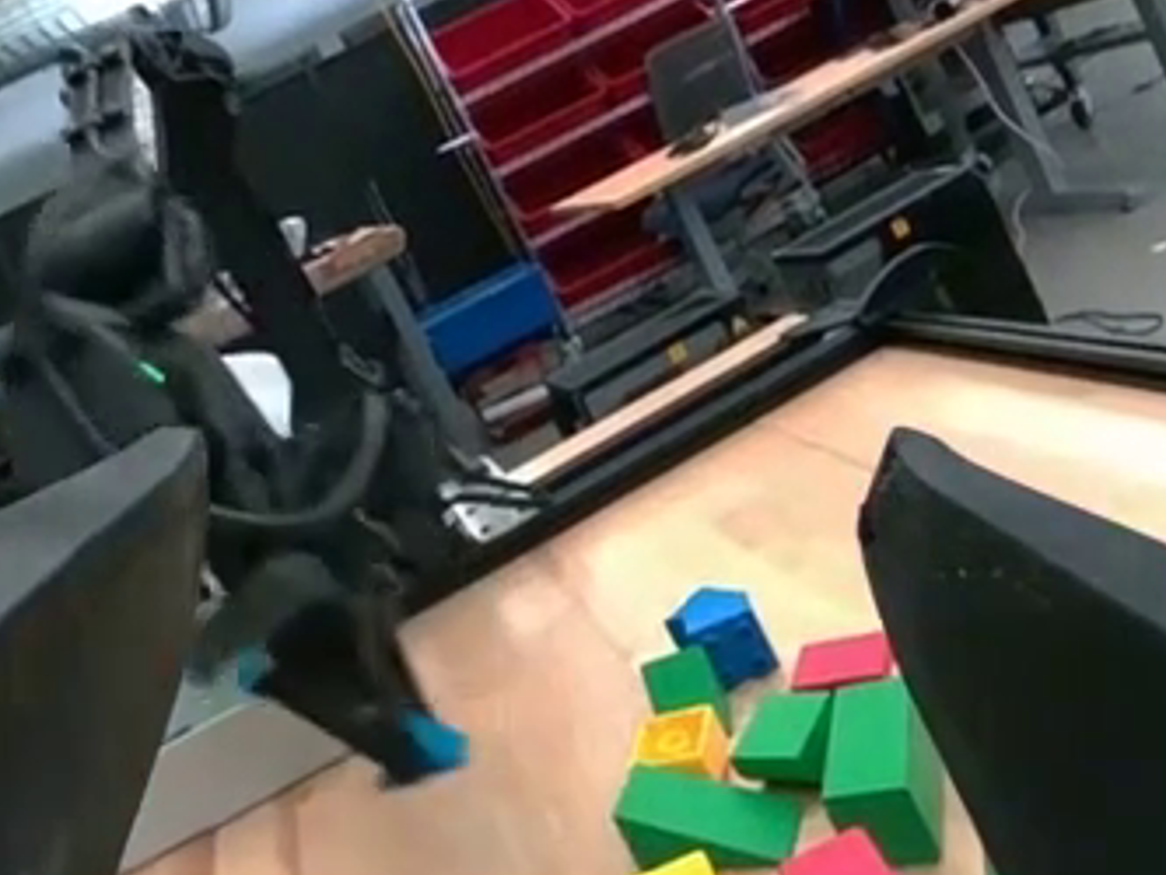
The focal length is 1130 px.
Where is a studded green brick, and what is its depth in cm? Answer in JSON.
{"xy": [880, 771], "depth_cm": 37.2}
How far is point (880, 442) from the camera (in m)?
0.683
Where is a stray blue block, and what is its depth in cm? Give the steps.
Location: (709, 624)
Edge pixels: (697, 594), (741, 681)
Apparent span = sqrt((741 - 697)**2 + (681 - 594)**2) = 97 px
True span ~ 4.2 cm
Depth = focal length * true span / apparent span = 1130 * 4.2 / 97 = 48.9 cm
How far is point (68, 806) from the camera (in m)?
0.075
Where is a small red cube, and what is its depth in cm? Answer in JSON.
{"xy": [842, 659], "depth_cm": 45.6}
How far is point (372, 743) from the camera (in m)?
0.450
